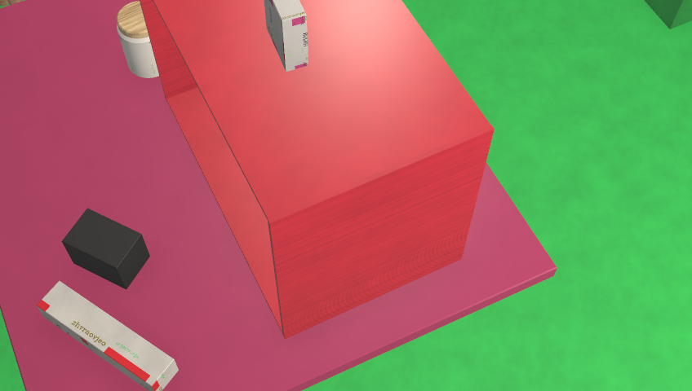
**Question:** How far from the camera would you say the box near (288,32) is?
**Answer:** 1.02 m.

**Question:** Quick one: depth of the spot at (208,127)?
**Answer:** 1.42 m.

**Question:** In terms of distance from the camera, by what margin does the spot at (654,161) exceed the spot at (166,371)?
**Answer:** 0.97 m.

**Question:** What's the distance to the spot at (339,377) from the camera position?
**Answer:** 1.87 m.

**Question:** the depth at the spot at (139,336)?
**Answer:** 1.20 m.

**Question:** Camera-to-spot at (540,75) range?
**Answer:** 2.29 m.

